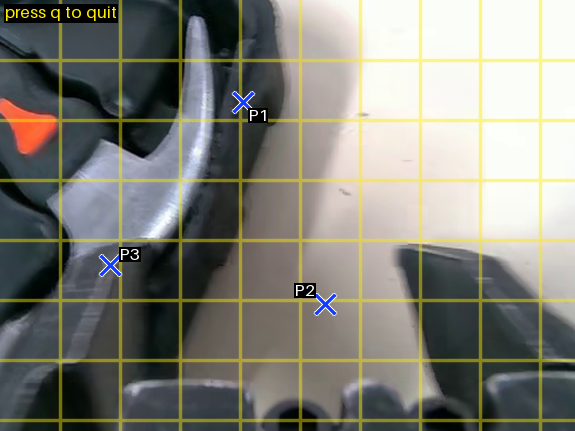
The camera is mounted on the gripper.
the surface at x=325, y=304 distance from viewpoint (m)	0.114
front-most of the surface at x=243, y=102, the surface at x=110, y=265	surface at x=110, y=265
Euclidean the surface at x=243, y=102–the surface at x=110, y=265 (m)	0.058
